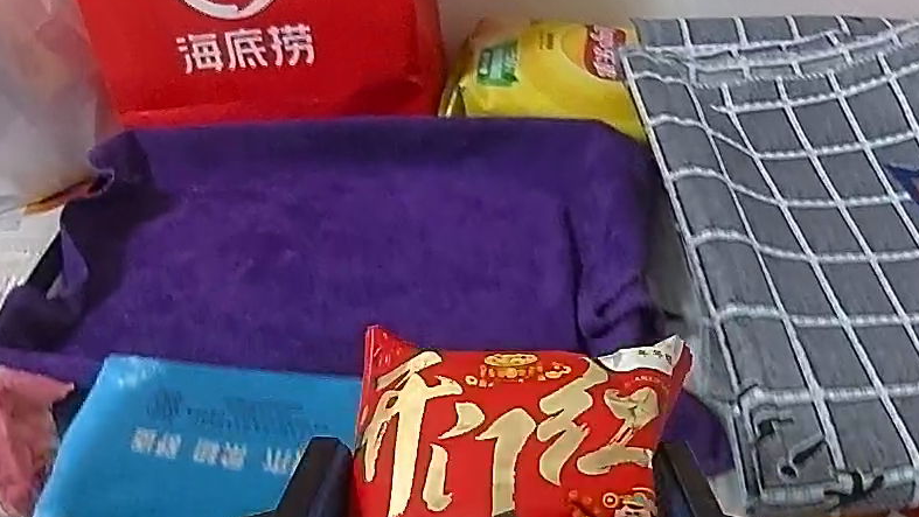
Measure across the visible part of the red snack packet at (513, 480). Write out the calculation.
Physical size ≈ 4.3 cm
Edges: (354, 474), (654, 487)
Size in the image = √((654 - 354)² + (487 - 474)²) = 300 px
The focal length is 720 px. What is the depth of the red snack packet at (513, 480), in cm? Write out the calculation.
Distance from the camera = focal length · physical size / size in the image = 720 · 4.3 / 300 = 10.3 cm
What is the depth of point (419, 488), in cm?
9.7
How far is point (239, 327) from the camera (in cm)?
36.1
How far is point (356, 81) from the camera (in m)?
0.42
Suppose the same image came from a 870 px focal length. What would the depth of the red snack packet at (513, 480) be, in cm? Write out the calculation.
Distance from the camera = focal length · physical size / size in the image = 870 · 4.3 / 300 = 12.5 cm
